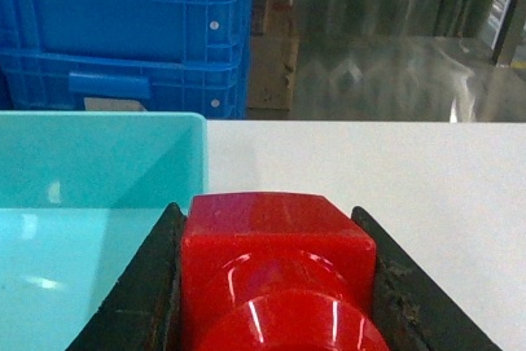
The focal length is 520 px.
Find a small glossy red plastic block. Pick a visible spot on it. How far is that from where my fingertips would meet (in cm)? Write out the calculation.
Where the fingertips would meet: pixel (260, 225), depth: about 10.1 cm
Small glossy red plastic block: pixel (279, 330), depth: about 6.5 cm
Forward = object depth - fingertip depth = 6.5 - 10.1 = -3.6 cm
Right of the fingertips: about -0.1 cm
Down from the fingertips: about 0.5 cm
Distance = sqrt(forward^2 + right^2 + down^2) = sqrt((-3.6)^2 + (-0.1)^2 + 0.5^2) = 3.6 cm
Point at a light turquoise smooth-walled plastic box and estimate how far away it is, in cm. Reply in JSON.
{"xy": [11, 216], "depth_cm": 46.4}
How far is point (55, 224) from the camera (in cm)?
45.7
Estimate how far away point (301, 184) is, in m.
0.52
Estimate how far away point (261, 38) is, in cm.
106.1
